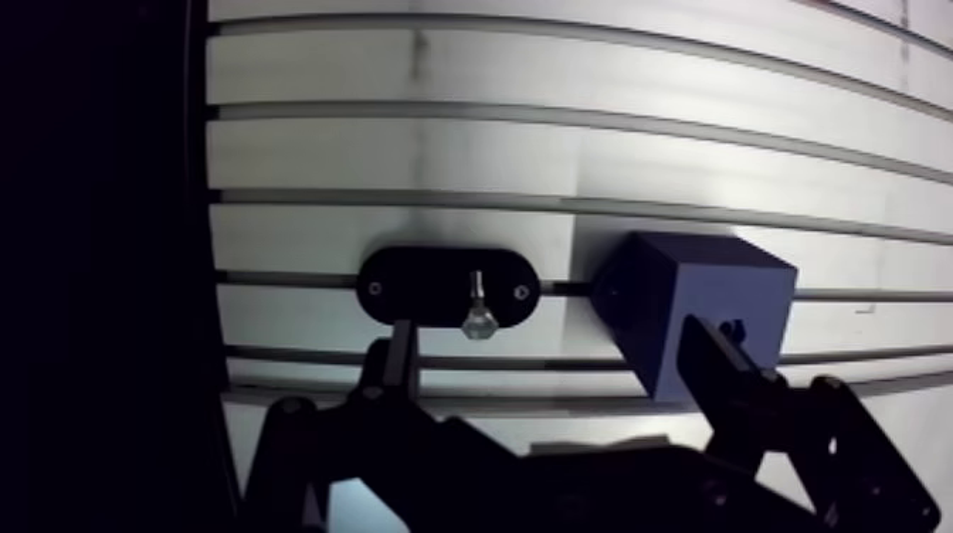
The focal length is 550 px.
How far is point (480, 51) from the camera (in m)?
0.28
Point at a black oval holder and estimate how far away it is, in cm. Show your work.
Pixel: (411, 277)
Endpoints: (358, 284), (539, 290)
Size in pixels = √((539 - 358)² + (290 - 284)²) = 181 px
Physical size ≈ 10.2 cm
Depth = focal length · physical size / size in pixels = 550 · 10.2 / 181 = 31.0 cm
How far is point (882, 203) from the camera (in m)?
0.30
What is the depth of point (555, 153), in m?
0.29
